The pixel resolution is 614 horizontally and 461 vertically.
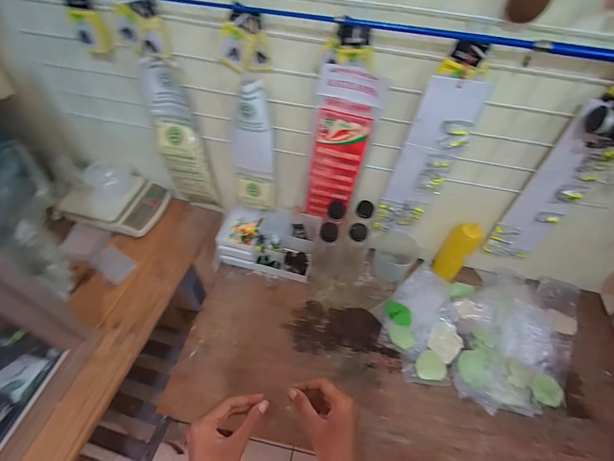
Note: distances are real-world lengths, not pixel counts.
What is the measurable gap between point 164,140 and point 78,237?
0.33 meters

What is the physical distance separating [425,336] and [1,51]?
1.06 metres

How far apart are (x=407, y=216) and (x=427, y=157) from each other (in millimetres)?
184

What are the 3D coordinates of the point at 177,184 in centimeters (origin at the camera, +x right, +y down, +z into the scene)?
(-31.9, -11.2, 81.7)

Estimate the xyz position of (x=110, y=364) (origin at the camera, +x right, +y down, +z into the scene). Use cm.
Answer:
(-37.0, 25.3, 62.6)

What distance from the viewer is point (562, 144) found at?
0.56m

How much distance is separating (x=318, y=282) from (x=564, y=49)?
2.069 feet

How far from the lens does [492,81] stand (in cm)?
50.9

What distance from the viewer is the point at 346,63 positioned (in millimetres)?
527

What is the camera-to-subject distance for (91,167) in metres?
0.79

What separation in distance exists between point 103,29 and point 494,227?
2.846 ft

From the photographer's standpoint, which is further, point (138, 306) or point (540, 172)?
point (138, 306)

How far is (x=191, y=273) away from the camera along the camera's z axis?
2.888ft

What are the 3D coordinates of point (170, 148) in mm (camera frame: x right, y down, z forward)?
(-290, -173, 705)

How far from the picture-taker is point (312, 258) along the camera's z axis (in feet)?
2.72

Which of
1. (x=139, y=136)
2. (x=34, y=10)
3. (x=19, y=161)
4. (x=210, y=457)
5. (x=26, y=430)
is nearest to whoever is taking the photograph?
(x=210, y=457)

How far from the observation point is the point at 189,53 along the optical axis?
59.1 centimetres

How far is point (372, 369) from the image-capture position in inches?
28.61

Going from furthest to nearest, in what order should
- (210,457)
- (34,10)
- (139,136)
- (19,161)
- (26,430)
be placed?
(139,136)
(19,161)
(34,10)
(26,430)
(210,457)

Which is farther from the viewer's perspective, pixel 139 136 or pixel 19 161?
pixel 139 136

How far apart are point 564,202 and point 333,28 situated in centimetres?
53.7

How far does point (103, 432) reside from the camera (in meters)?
0.95
